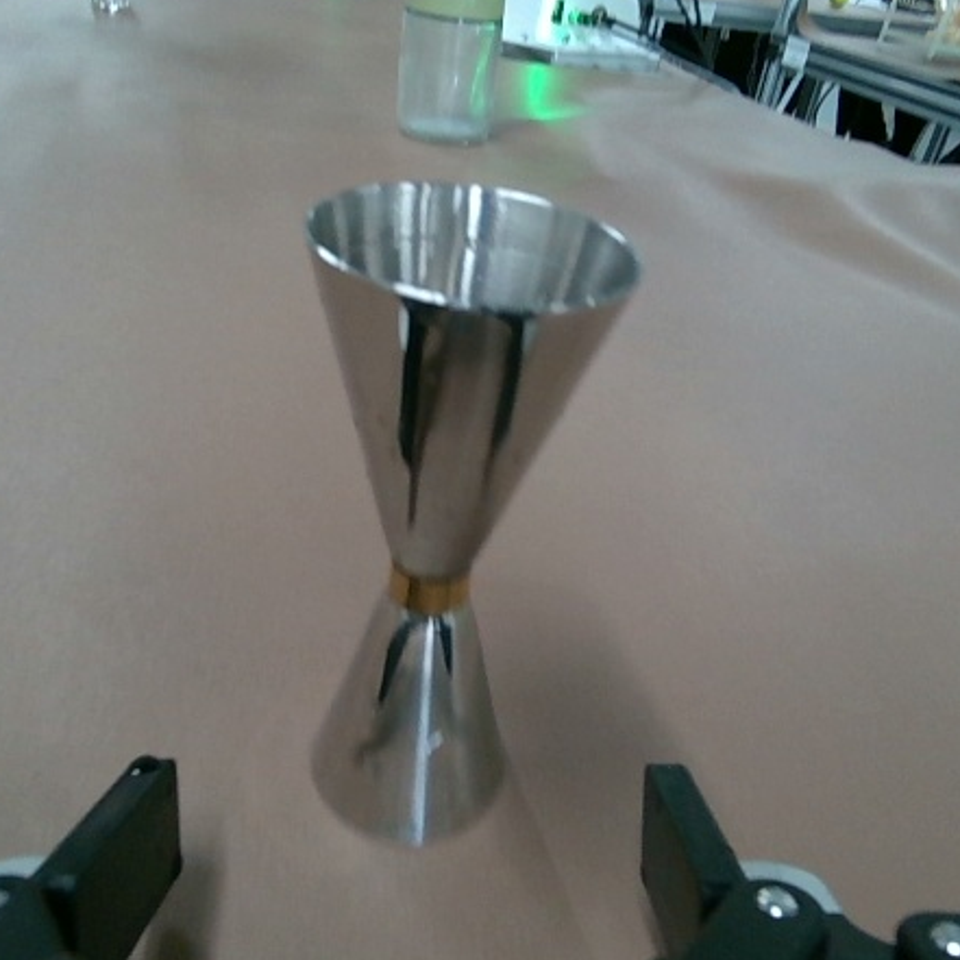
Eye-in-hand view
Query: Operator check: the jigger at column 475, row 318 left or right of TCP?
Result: right
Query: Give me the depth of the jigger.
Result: 100 mm
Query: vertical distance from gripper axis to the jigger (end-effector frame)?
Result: up by 85 mm
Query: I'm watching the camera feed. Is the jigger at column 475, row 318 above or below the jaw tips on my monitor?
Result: above
